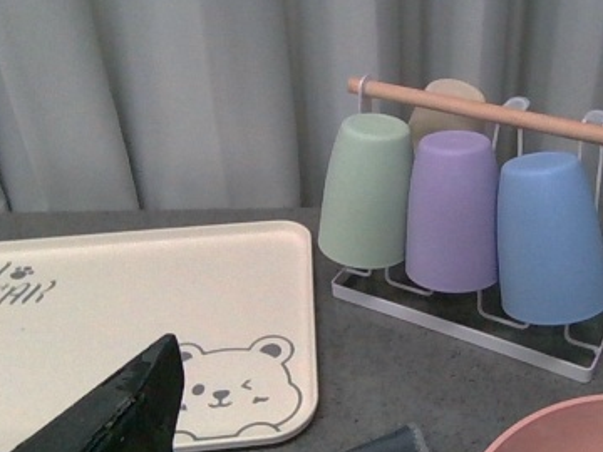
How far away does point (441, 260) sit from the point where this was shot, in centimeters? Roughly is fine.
47
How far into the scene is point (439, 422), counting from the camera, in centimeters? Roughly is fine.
45
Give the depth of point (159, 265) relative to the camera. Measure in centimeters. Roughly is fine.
64
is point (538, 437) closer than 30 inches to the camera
Yes
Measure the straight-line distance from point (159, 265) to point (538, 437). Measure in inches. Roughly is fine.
16
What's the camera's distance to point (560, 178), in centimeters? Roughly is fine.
41
